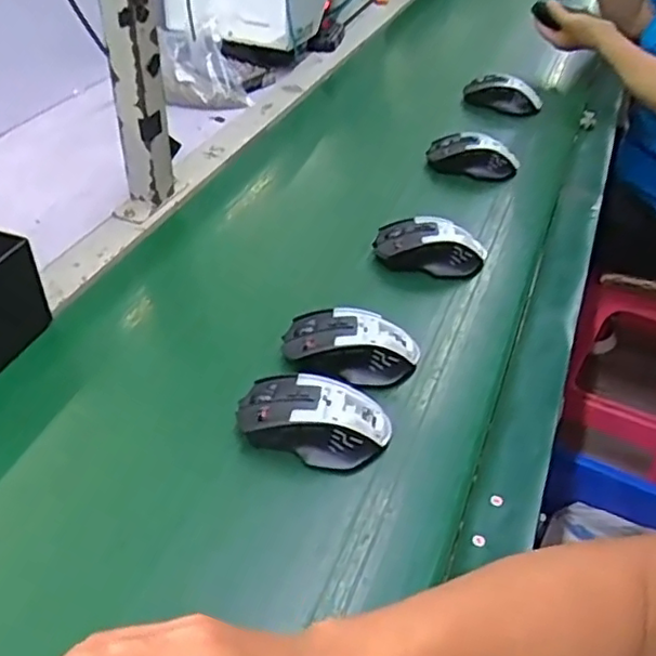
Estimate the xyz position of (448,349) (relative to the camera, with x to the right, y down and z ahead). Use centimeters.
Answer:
(11.0, 1.9, 61.4)

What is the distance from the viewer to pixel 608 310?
1236 millimetres

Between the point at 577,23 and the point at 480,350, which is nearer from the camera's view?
the point at 480,350

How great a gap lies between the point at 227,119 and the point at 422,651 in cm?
77.8

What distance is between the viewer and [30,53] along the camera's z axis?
2.940 feet

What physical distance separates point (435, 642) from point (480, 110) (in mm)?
841

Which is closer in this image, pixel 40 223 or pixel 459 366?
pixel 459 366

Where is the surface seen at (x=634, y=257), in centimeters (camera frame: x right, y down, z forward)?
(52.5, -12.1, 115.6)

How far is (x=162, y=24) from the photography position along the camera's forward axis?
1.05m

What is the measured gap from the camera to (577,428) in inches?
52.23

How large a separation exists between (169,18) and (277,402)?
77.8 cm

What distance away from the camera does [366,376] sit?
0.57 meters

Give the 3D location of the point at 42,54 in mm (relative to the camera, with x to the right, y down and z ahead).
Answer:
(-379, -363, 897)

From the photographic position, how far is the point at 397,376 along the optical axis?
0.57m

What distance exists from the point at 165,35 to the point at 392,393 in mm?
727

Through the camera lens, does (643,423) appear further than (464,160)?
Yes

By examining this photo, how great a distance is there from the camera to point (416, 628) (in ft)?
1.17

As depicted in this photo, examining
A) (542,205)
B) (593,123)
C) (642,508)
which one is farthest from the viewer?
(642,508)

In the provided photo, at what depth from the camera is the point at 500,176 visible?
85.5cm

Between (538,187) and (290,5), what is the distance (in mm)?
473

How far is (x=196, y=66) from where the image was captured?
996mm

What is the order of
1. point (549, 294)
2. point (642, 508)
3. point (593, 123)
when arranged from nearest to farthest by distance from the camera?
point (549, 294) → point (593, 123) → point (642, 508)

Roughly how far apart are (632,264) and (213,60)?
0.77m
